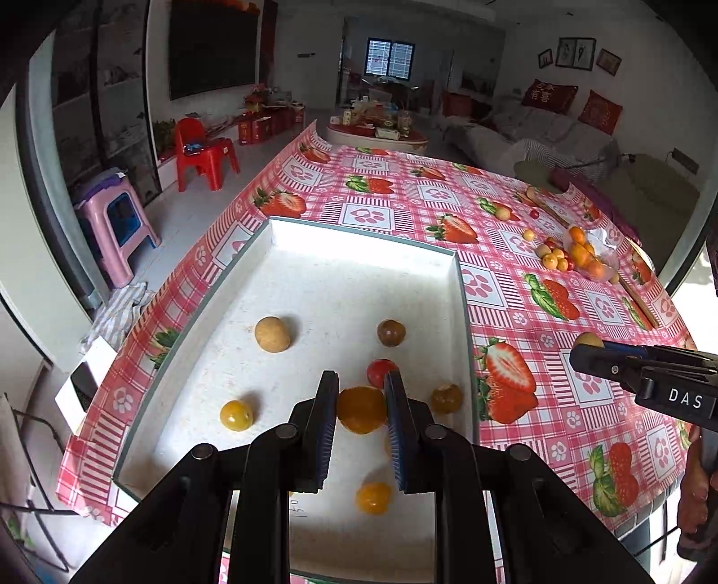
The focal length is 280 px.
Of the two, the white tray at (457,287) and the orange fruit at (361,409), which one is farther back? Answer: white tray
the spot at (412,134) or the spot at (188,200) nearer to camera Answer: spot at (188,200)
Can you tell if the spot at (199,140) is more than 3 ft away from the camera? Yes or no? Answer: Yes.
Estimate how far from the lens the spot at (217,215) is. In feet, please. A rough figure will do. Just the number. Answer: 5
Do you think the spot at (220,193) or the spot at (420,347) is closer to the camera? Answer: spot at (420,347)
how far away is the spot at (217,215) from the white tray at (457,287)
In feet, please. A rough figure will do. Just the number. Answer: 5
